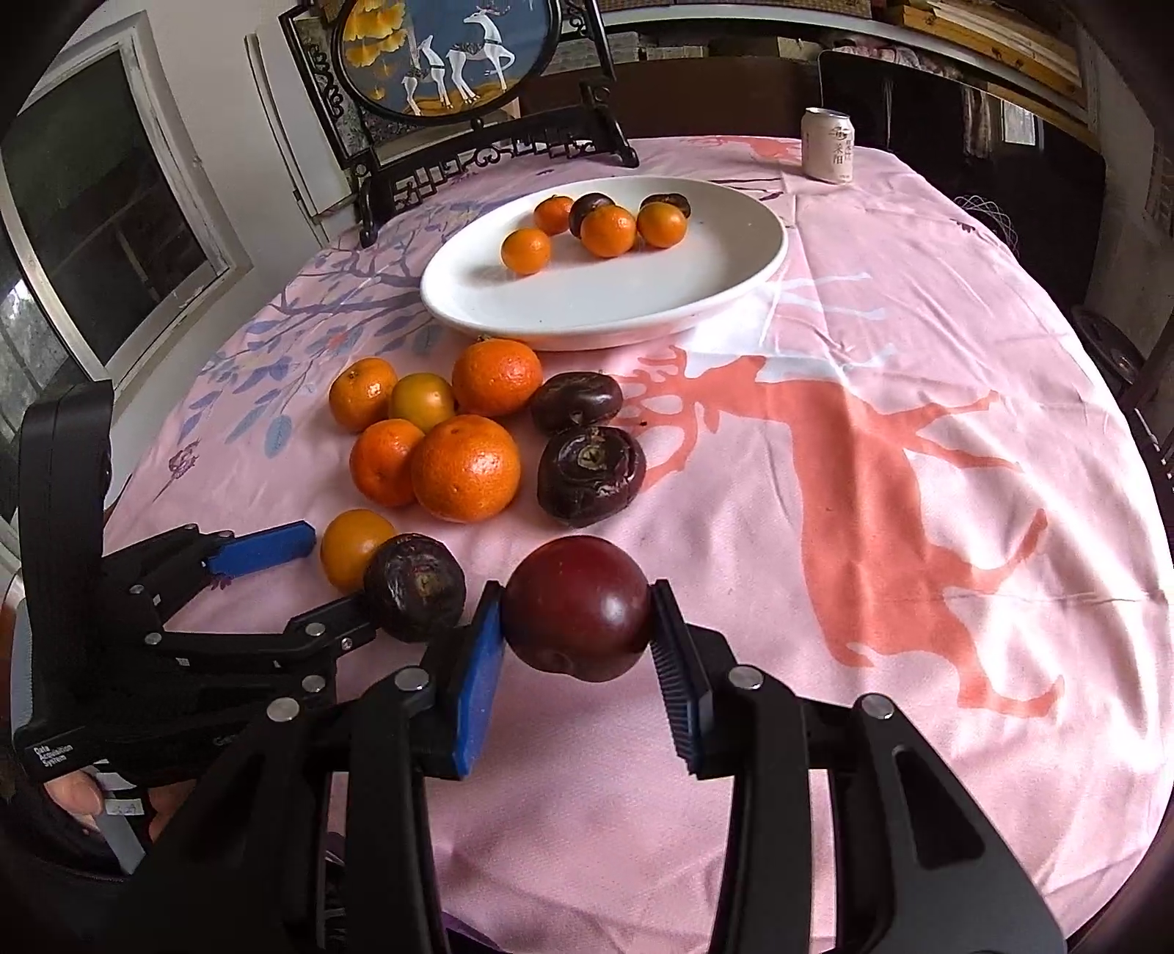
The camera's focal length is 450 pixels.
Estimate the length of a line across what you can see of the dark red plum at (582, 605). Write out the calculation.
Real span ≈ 3.8 cm
Opposite edges: (549, 673), (613, 544)
Apparent span = √((613 - 549)² + (673 - 544)²) = 144 px
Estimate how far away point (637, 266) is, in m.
0.287
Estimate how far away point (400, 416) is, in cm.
20.8
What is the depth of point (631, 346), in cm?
24.2
